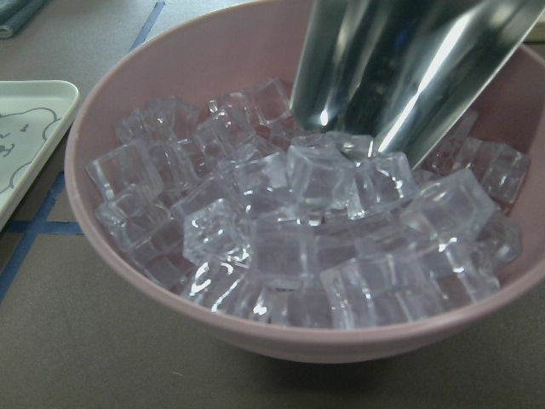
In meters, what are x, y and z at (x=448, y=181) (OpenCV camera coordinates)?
(0.073, -0.010, 0.166)

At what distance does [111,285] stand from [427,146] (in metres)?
0.185

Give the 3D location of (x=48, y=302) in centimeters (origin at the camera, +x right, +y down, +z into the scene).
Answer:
(-12.5, 5.3, 22.0)

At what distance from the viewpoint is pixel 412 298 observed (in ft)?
0.437

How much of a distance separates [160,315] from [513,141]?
191mm

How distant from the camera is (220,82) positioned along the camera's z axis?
0.764 feet

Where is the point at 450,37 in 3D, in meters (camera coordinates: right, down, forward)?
(0.080, -0.076, 0.177)

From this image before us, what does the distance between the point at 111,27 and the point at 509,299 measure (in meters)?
0.454

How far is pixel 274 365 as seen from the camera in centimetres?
18.9

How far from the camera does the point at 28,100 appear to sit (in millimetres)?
345

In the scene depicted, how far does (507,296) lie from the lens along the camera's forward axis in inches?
4.38

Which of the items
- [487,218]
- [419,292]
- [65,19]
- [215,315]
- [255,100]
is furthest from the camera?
[65,19]

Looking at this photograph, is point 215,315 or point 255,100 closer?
point 215,315

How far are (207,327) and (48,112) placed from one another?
0.295 meters

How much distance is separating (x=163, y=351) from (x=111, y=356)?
2.6cm

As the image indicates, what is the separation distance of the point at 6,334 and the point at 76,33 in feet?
1.117

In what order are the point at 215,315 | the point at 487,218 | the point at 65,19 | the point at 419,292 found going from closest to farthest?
the point at 215,315 → the point at 419,292 → the point at 487,218 → the point at 65,19

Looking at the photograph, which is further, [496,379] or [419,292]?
[496,379]

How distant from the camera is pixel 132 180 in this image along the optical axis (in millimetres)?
166

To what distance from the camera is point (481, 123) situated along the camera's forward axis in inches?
7.69

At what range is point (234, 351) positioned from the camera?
0.195 m

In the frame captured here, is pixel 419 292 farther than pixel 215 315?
Yes

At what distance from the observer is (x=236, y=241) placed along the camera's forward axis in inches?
6.07
